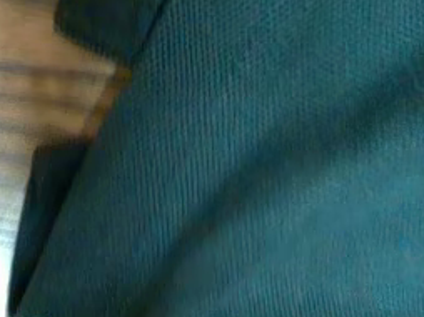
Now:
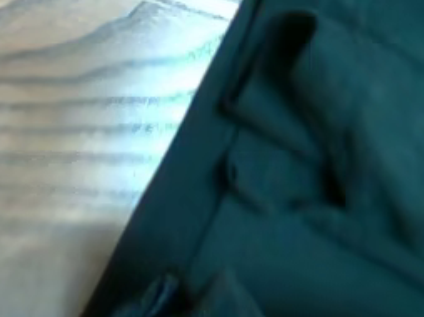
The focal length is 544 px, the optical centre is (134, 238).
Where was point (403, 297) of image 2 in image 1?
out of view
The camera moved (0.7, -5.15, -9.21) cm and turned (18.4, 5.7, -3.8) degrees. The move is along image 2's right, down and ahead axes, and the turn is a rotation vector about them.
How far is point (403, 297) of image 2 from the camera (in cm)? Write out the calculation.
In image 1: out of view, so can't triangulate
Depth ≈ 18.8 cm
